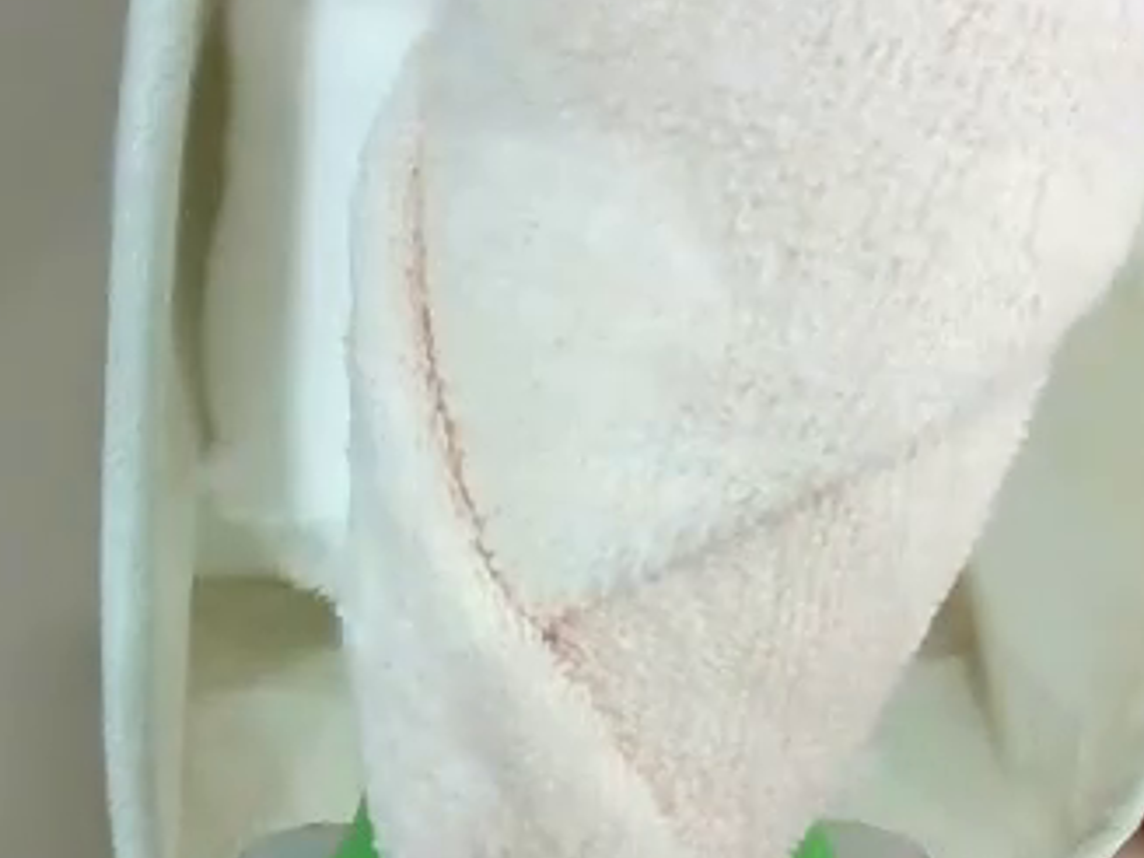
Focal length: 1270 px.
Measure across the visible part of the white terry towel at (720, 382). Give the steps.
Real span ≈ 5.8 cm
Edge pixels: (358, 258), (997, 477)
Span in pixels = √((997 − 358)² + (477 − 258)²) = 675 px
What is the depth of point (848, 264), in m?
0.09
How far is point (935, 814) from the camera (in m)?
0.29
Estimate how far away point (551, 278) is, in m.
0.10
